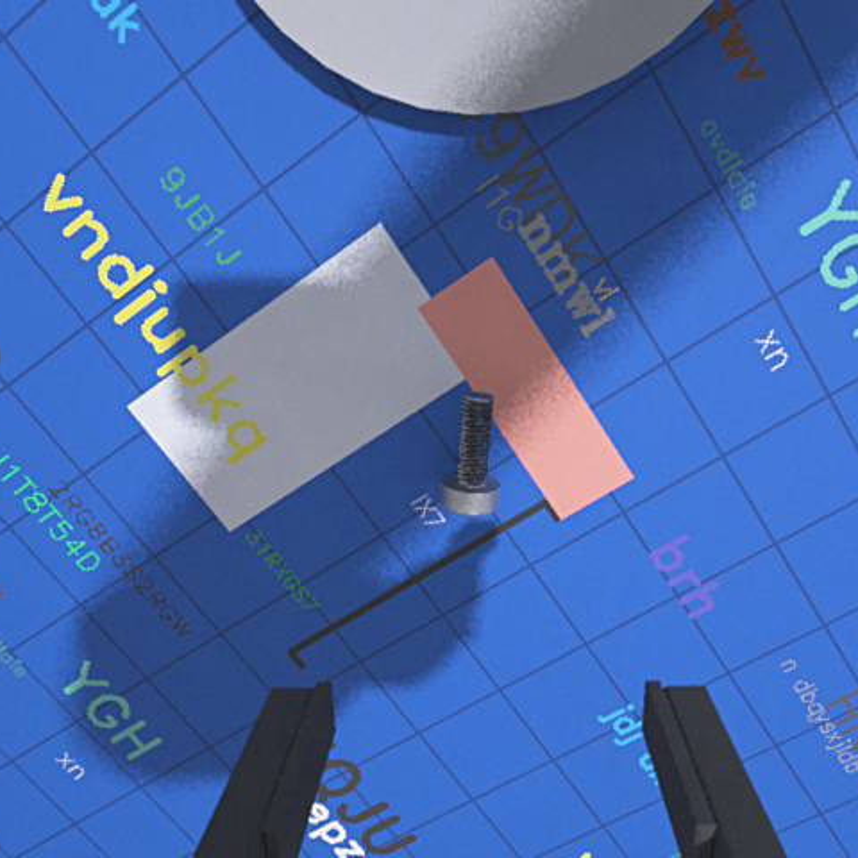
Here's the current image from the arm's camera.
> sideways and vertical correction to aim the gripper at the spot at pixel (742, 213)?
right 7.4 centimetres / up 7.5 centimetres
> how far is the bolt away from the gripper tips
10.8 centimetres
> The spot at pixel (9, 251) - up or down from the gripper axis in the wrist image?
up
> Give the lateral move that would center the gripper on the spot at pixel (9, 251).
left 14.9 centimetres
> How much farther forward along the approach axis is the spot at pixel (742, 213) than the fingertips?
11.7 centimetres
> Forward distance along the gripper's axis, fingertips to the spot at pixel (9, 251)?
12.8 centimetres
